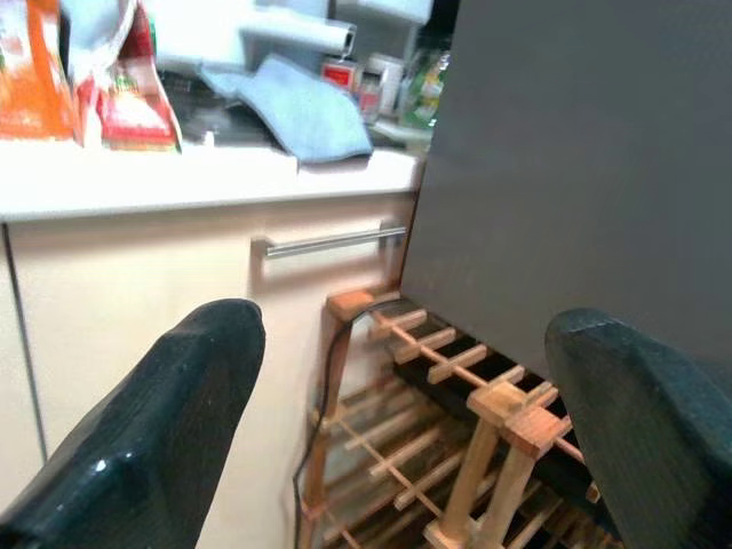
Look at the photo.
Q1. Please compute the straight-line distance between the spot at (372, 292) and the steel bar handle at (326, 241). In cm, please. Round it.
A1. roughly 12 cm

Q2. i need the depth for the steel bar handle at (326, 241)
In cm, please. Round it.
A2. roughly 51 cm

Q3. Is the spot at (39, 201) further away from the camera than the spot at (327, 143)?
A3. no

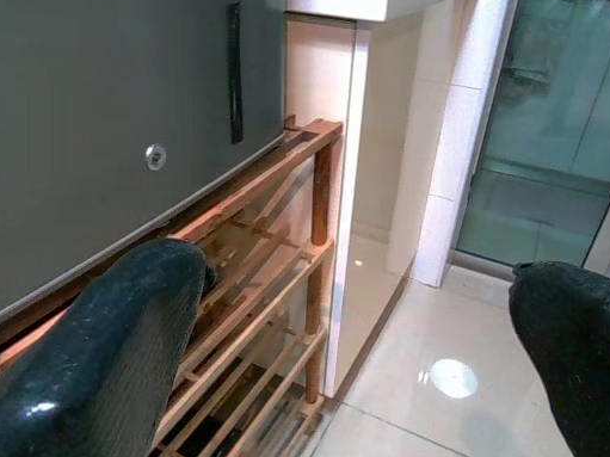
Q4. Please compute the straight-line distance between the rack at (275, 217) and the spot at (467, 272). In cm, please. Round it.
A4. roughly 84 cm

Q5. i need the depth for the spot at (467, 272)
In cm, please. Round it.
A5. roughly 131 cm

Q6. Is the spot at (23, 110) further away from the camera than the rack at (275, 217)?
A6. no

